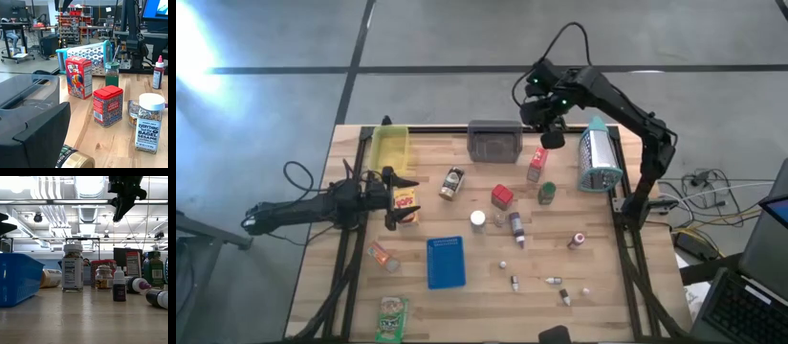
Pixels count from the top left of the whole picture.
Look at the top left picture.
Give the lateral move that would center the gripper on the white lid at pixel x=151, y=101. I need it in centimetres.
From here, 7.2 centimetres right.

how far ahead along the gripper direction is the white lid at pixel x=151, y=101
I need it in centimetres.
Close to 17.2 centimetres.

